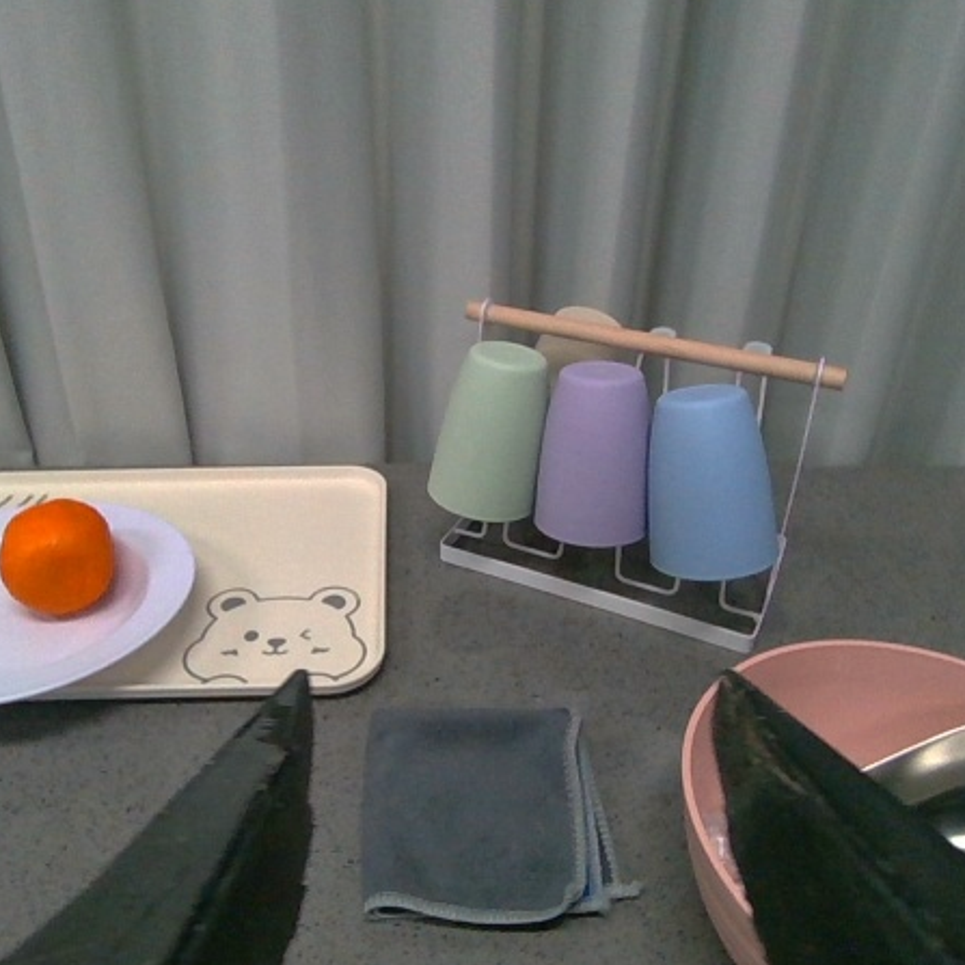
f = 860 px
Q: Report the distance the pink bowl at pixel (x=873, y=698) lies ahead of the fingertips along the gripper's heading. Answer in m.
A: ~0.242 m
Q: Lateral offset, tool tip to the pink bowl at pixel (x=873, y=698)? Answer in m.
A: Right 0.212 m
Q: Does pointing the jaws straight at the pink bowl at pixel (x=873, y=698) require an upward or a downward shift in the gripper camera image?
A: Down
